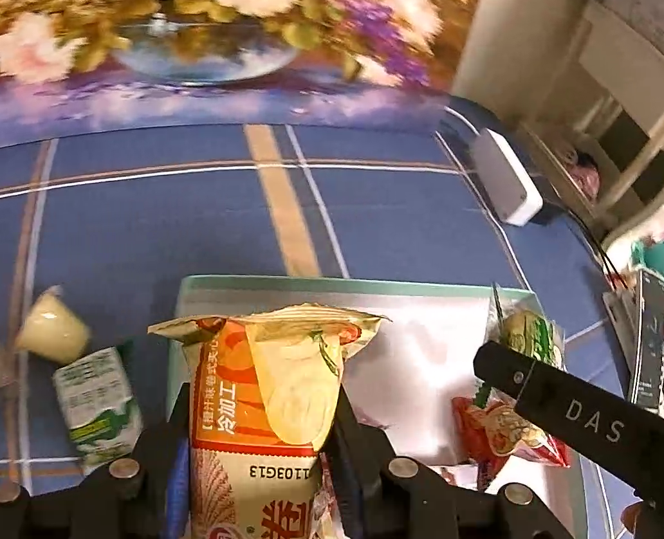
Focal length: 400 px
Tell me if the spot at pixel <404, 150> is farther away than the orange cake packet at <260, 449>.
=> Yes.
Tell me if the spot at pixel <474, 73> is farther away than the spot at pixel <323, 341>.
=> Yes.
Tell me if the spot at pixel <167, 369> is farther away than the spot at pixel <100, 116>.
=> No.
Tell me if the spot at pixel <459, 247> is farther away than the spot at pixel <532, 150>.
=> No.
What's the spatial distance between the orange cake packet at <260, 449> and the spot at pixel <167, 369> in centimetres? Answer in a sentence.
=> As the crow flies, the orange cake packet at <260, 449> to the spot at pixel <167, 369> is 16.2 cm.
